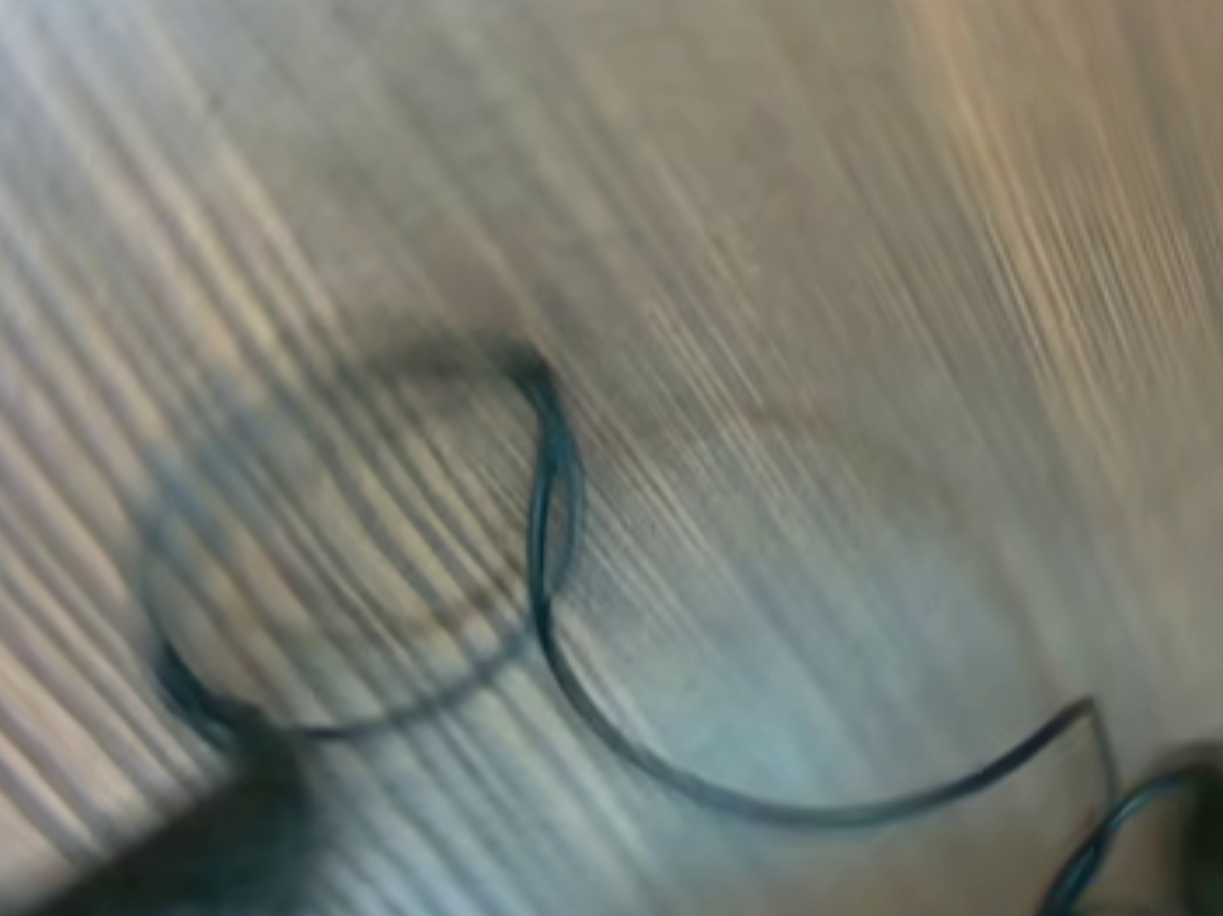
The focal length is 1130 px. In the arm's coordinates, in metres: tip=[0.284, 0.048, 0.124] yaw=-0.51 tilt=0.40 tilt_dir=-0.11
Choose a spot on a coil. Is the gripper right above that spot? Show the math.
Coil: at (343, 545)
Going straight down, the gripper lands at: (496, 370)
Offset right in the image ≈ -0.032 m
Offset up in the image ≈ -0.034 m
Image right, in the arm's axes = (cos(yaw), sin(yaw)) = (cos(-0.51), sin(-0.51)) = (0.873, -0.488)
Image up, in the arm's axes = (-sin(yaw), cos(yaw)) = (0.488, 0.873)
Move = offset right · image right + offset up · image up = -0.032 · (0.873, -0.488) + (-0.034) · (0.488, 0.873) = (-0.045, -0.014) m
Target = tip + move = (0.284, 0.048) + (-0.045, -0.014) = (0.239, 0.034) m
Length of the move = √((-0.045)² + (-0.014)²) = 0.047 m
Lined up (within 0.02 m)? 0.047 ≥ 0.02, so no
